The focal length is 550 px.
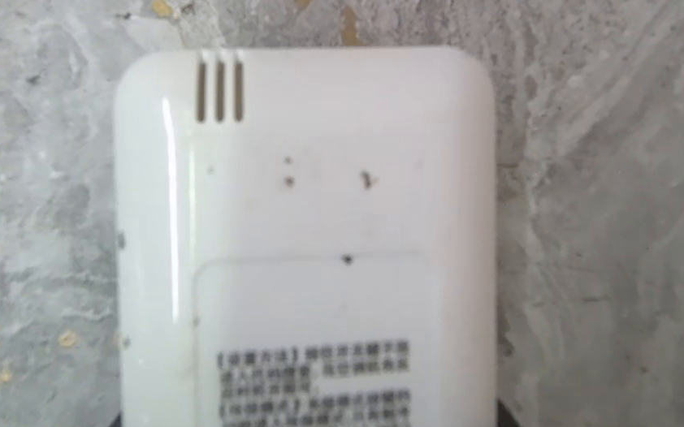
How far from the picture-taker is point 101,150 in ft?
0.33

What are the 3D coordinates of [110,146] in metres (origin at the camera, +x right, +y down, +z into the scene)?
(-0.044, -0.012, 0.101)

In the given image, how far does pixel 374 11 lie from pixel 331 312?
58mm

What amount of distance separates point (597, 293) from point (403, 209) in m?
0.06

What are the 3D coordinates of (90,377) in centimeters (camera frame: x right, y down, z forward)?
(-4.6, 2.7, 10.3)

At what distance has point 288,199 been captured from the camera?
0.235ft

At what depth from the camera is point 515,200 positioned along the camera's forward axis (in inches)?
4.33

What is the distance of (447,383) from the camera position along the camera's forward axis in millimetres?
79

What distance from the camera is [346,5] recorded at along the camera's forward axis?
104 mm

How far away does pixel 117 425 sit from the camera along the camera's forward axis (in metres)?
0.09

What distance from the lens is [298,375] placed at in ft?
0.25

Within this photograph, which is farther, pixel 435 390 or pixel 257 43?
pixel 257 43

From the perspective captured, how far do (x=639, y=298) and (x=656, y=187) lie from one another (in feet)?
0.07

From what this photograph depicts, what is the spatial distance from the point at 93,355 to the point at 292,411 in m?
0.05

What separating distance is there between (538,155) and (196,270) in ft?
0.23

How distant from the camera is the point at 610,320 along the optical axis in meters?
0.11

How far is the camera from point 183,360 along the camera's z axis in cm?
7.3

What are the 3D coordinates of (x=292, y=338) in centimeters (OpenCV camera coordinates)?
(-0.7, 1.5, 7.4)

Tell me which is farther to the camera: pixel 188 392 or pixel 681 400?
pixel 681 400

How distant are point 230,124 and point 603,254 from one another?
8.0 centimetres

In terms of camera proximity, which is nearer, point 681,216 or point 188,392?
point 188,392
